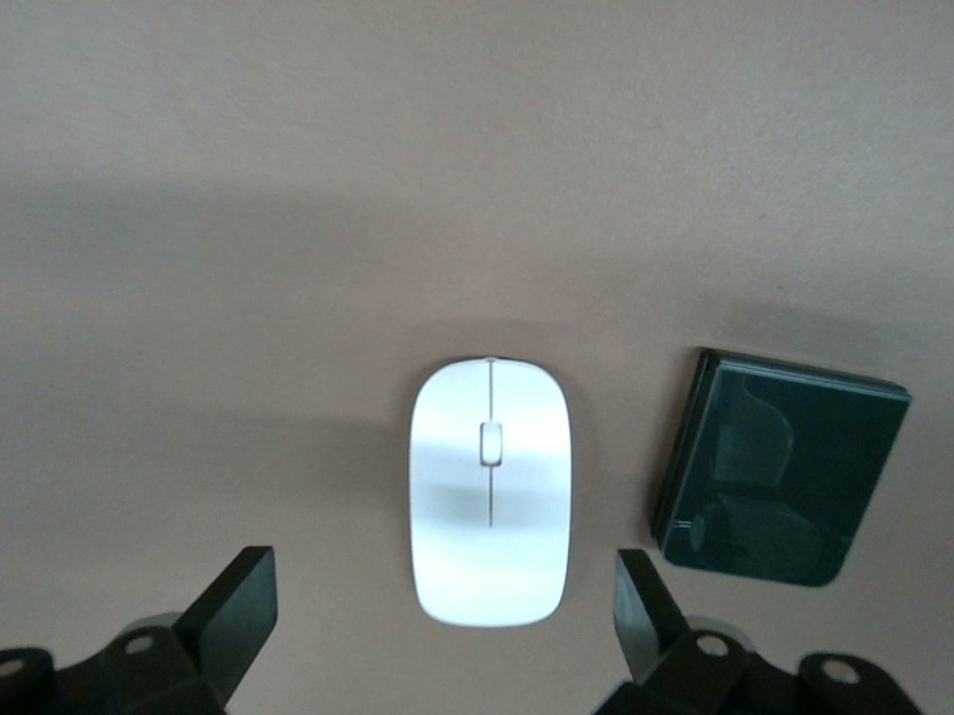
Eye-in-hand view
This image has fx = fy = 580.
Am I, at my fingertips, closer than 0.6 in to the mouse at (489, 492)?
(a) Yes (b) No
b
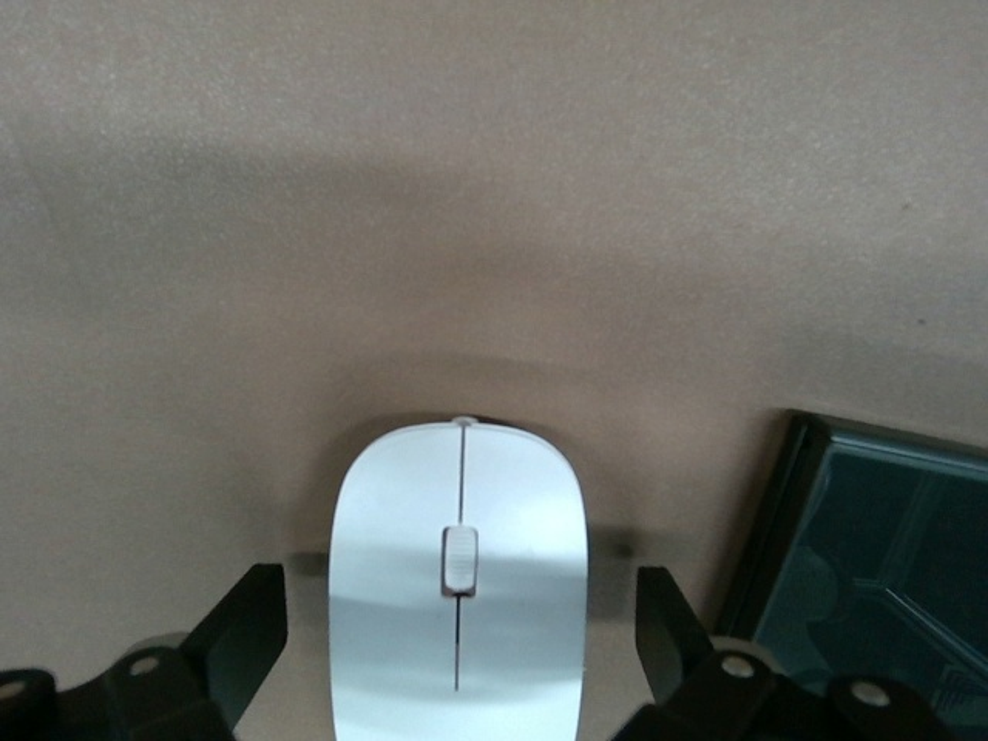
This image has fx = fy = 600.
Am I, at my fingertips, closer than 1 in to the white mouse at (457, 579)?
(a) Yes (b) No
b
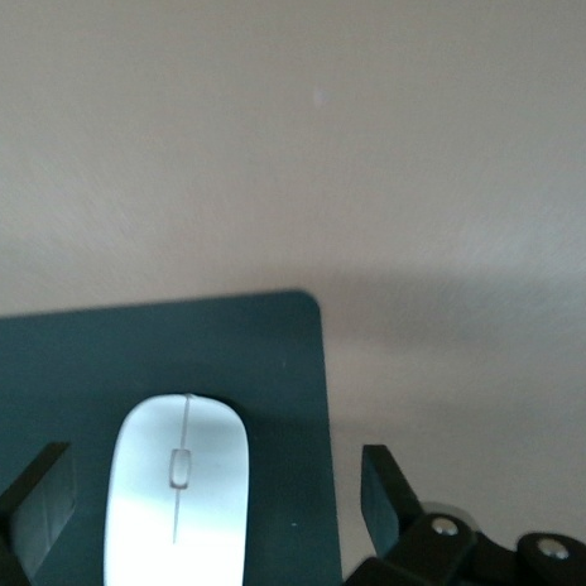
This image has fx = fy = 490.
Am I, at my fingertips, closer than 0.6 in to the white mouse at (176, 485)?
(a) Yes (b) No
b
